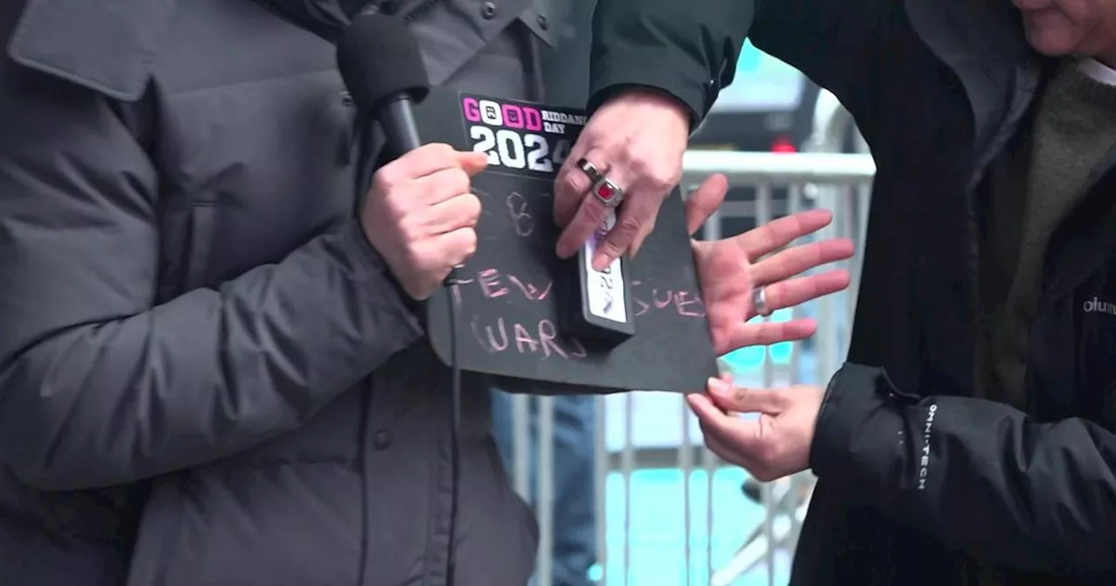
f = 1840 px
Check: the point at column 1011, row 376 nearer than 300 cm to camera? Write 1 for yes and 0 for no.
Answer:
1
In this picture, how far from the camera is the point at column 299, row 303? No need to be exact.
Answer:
About 137 cm.
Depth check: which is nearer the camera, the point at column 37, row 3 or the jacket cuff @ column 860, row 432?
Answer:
the point at column 37, row 3
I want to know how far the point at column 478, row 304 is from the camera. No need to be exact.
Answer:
That's 145 cm.
